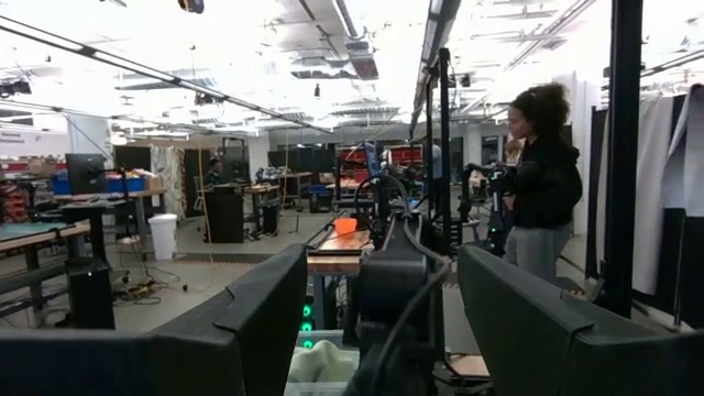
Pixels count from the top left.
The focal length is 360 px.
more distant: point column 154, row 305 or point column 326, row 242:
point column 154, row 305
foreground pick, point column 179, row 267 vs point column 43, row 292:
point column 43, row 292
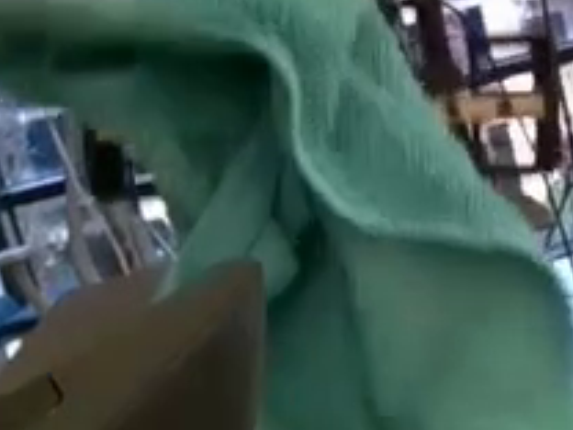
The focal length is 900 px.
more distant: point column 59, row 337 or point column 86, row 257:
point column 86, row 257
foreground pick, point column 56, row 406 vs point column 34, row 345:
point column 56, row 406
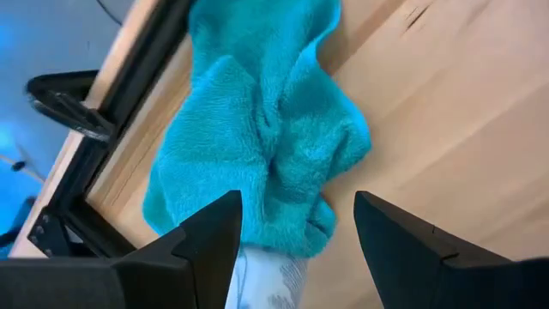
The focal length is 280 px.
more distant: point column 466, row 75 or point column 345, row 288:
point column 345, row 288
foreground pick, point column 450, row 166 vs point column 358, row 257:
point column 450, row 166
